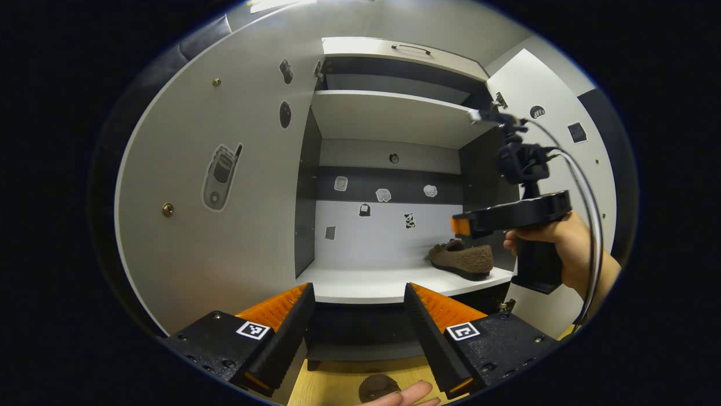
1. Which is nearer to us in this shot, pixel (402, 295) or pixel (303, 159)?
pixel (402, 295)
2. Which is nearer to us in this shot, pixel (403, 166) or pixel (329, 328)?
pixel (329, 328)
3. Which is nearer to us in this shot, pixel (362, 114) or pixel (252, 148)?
pixel (252, 148)
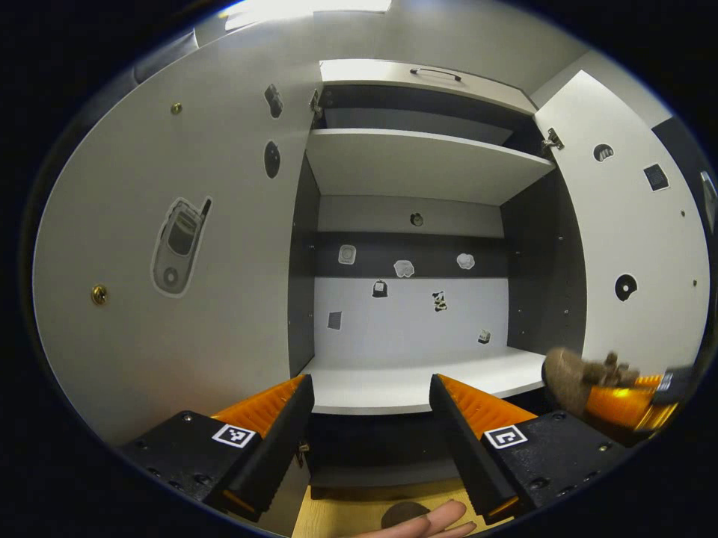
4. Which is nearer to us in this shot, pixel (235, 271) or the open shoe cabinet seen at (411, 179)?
pixel (235, 271)
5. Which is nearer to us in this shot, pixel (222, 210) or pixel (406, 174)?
pixel (222, 210)
